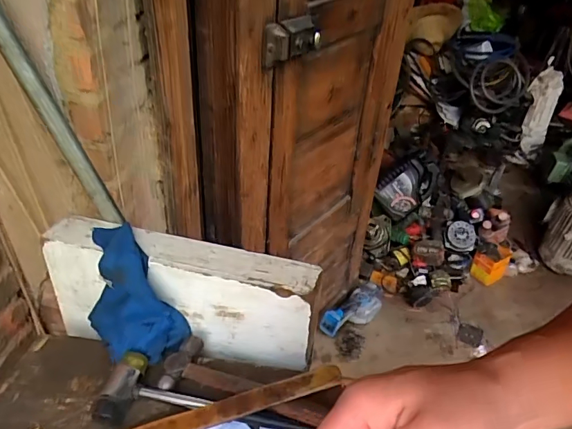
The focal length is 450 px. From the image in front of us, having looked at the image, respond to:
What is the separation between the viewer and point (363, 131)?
1027 millimetres

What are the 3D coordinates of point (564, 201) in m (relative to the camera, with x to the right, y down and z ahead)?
(0.888, -0.043, 1.386)

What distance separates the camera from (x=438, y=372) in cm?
24.0

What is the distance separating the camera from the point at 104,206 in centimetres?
57.9

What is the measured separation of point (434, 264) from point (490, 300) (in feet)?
0.716

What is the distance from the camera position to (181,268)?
537 mm

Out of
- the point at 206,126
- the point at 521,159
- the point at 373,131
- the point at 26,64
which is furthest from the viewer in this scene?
the point at 521,159

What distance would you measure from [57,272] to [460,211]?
4.268ft

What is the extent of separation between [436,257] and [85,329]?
3.733 ft

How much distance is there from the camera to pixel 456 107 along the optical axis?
1.501 metres

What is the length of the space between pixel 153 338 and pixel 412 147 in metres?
1.204

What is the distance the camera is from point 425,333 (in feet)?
4.711

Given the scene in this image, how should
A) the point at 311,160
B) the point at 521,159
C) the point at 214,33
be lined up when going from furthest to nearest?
the point at 521,159
the point at 311,160
the point at 214,33

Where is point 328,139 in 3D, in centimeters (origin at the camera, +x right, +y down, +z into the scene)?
(9.0, -15.8, 94.3)

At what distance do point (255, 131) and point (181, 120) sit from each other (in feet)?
0.380

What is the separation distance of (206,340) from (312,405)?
17.4 cm

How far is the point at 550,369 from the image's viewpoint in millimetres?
256

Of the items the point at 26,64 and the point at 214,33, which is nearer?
the point at 26,64

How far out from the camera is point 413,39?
4.122 ft

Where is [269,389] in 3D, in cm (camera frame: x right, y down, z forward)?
(-1.7, 19.1, 49.0)

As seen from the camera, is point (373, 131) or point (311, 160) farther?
point (373, 131)

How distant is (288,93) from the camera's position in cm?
72.6

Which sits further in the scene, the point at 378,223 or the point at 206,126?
the point at 378,223
